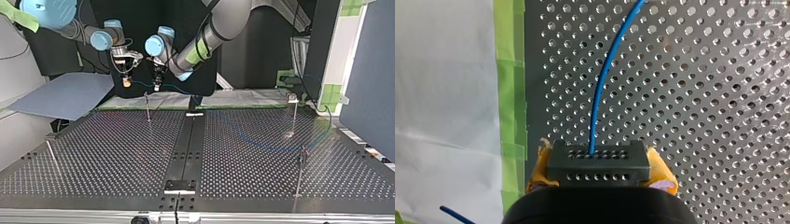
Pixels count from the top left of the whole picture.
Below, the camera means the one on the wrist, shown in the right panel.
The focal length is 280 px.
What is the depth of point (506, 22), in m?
0.35
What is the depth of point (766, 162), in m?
0.35
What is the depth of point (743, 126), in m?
0.34
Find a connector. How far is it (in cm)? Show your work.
Location: (598, 169)
Opposite edges: (549, 163), (648, 163)
Size in pixels = 648 - 549 = 99 px
Real size ≈ 4.3 cm
Distance = focal length * real size / size in pixels = 280 * 4.3 / 99 = 12.2 cm
